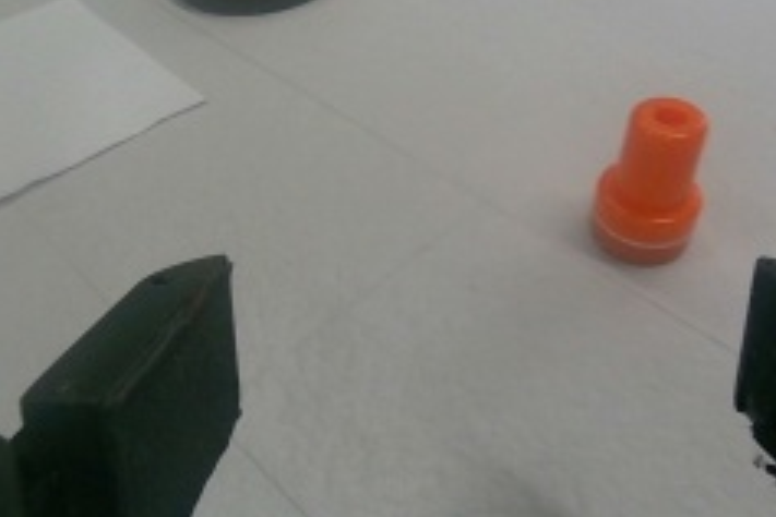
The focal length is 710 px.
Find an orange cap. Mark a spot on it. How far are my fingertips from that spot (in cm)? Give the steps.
Where the fingertips would meet: at (480, 302), depth ≈ 11.2 cm
Orange cap: at (649, 201), depth ≈ 17.3 cm
Forward = object depth - fingertip depth = 17.3 - 11.2 = 6.1 cm
Right of the fingertips ≈ 4.6 cm
Down from the fingertips ≈ -2.1 cm
Distance = √(forward² + right² + down²) = √(6.1² + 4.6² + (-2.1)²) = 7.9 cm
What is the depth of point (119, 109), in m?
0.234
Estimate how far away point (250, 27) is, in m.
0.267
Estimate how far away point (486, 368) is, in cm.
16.3
